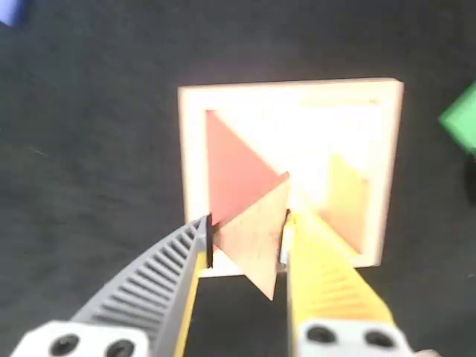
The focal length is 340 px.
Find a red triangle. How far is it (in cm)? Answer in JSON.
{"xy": [240, 178], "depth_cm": 19.8}
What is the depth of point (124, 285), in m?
0.09
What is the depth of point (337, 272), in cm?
9.8
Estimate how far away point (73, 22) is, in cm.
17.8
